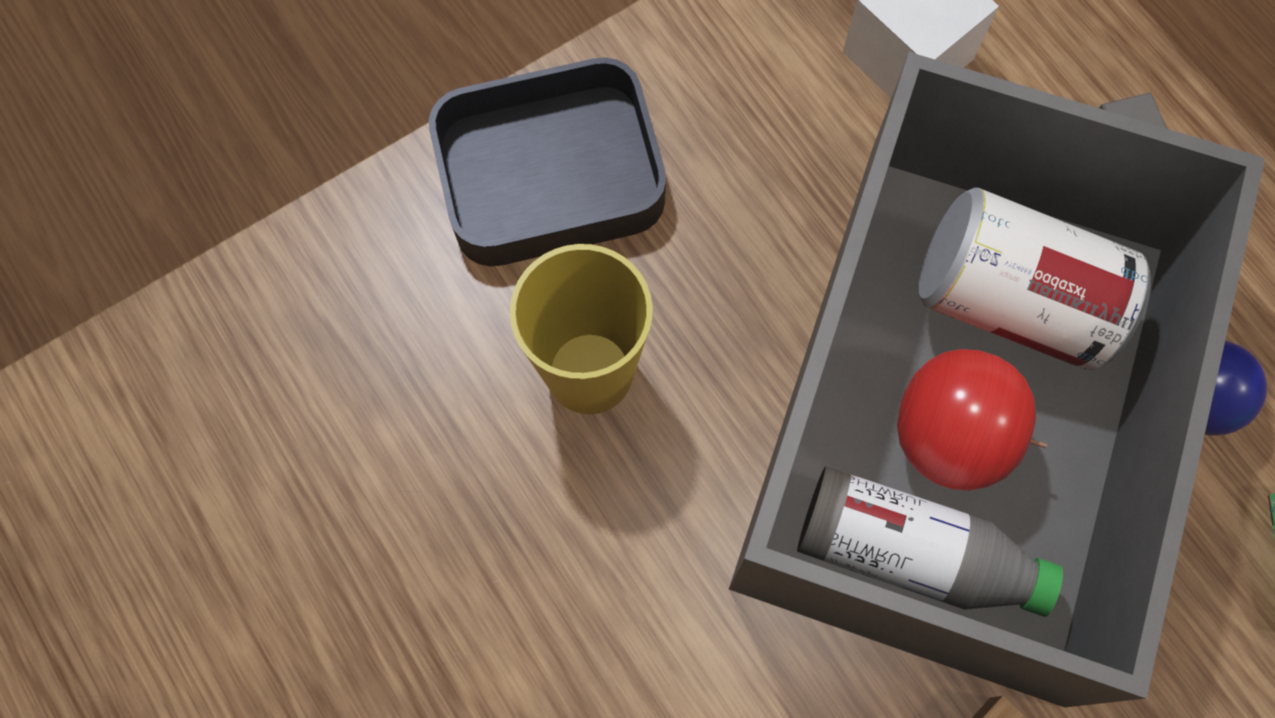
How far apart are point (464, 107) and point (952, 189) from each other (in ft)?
1.046

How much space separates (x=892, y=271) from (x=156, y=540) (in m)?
0.476

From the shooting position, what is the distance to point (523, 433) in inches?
29.59

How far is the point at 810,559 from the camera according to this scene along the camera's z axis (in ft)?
2.378

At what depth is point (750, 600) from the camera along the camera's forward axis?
2.365 feet

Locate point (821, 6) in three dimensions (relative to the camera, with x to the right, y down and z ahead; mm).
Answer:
(124, -239, 841)

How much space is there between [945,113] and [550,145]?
0.251m

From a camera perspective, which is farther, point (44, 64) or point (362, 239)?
point (44, 64)

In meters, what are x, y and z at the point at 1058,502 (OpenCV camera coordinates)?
(0.249, 0.085, 0.734)

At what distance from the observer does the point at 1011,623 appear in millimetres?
713

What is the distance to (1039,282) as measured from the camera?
68.3 centimetres

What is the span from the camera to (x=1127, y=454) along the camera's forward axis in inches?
28.01

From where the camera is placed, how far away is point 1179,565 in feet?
2.381

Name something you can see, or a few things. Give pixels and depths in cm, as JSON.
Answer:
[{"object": "bottle", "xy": [923, 547], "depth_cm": 67.6}, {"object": "tray", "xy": [547, 160], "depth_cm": 80.4}]

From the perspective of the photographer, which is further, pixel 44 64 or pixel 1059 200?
pixel 44 64

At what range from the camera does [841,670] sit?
70.8cm

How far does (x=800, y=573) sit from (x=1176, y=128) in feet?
1.401

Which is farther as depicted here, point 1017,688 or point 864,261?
point 864,261
